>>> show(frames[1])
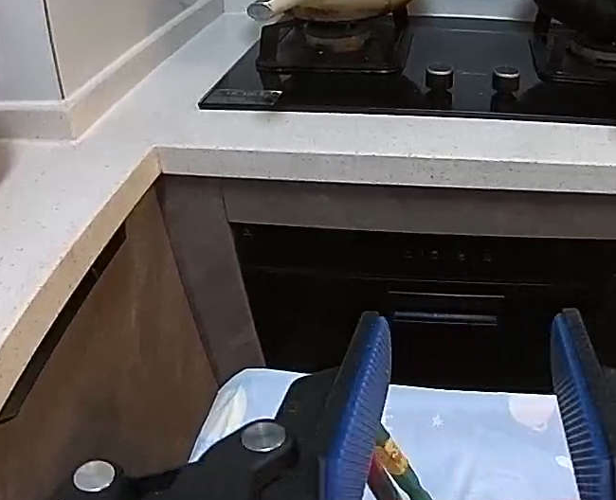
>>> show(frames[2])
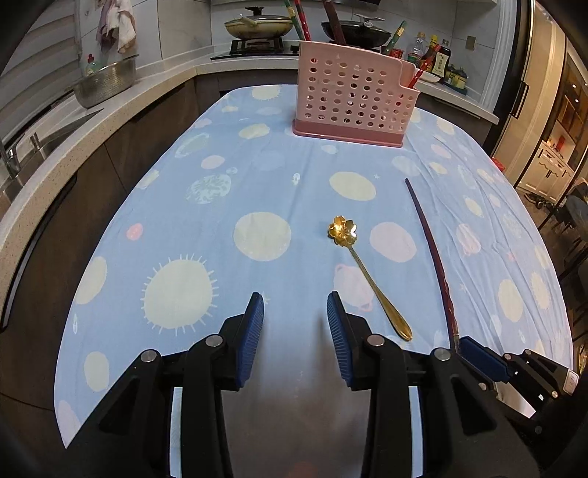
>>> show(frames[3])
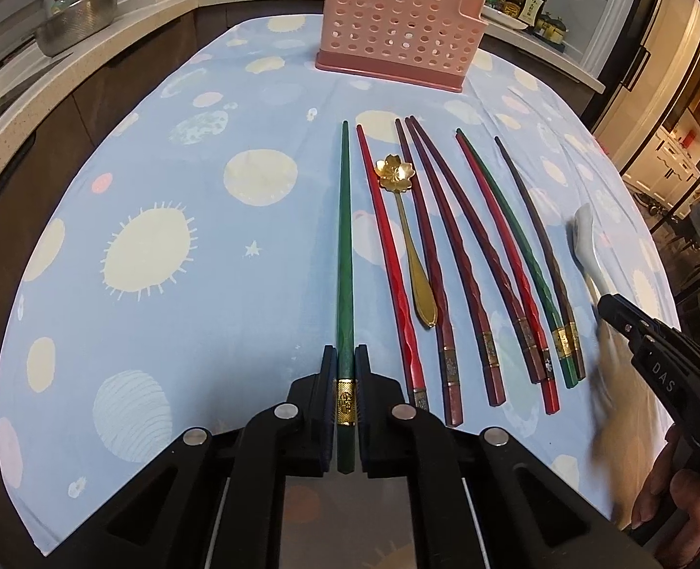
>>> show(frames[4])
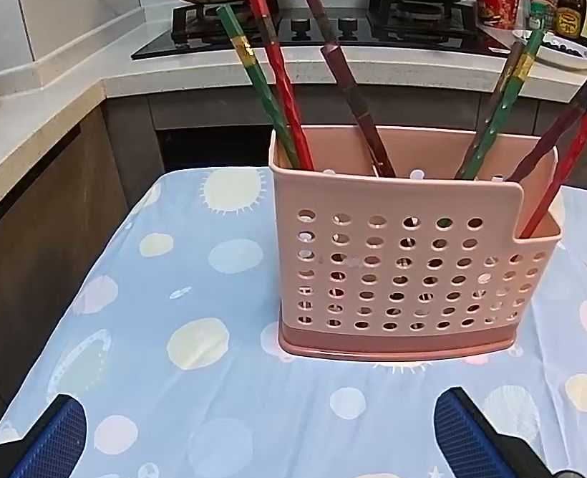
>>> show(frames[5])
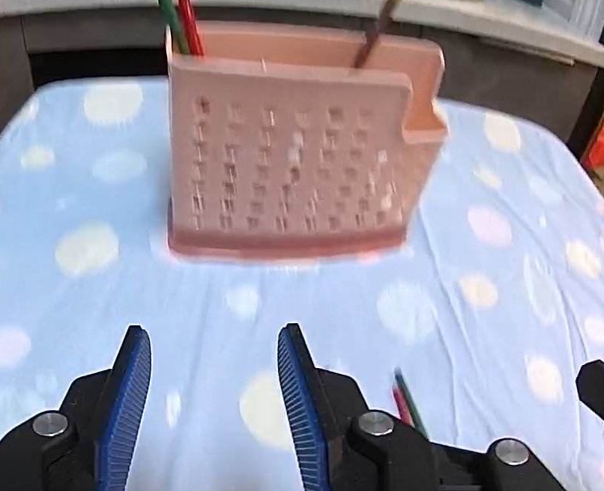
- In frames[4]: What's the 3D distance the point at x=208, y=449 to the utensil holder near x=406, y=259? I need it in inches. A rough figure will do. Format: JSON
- {"result_in": 7}
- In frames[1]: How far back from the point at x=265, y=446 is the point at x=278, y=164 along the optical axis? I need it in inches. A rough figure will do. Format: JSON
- {"result_in": 24}
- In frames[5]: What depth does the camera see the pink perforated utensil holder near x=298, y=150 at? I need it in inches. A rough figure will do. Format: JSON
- {"result_in": 11}
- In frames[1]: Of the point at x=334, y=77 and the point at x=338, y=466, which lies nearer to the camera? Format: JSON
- {"result": "point at x=338, y=466"}
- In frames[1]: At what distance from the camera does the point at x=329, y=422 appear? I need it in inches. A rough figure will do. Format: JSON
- {"result_in": 4}
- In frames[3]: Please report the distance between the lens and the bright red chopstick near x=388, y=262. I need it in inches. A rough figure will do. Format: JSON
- {"result_in": 6}
